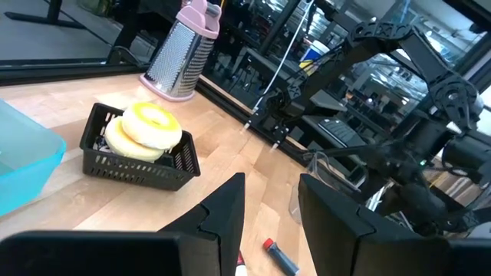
the small bottle at (284,261) depth	38.5 centimetres
distance from camera to the black basket at (164,175)	35.0 centimetres
estimated width of the glazed donut at (150,125)	8.1 centimetres
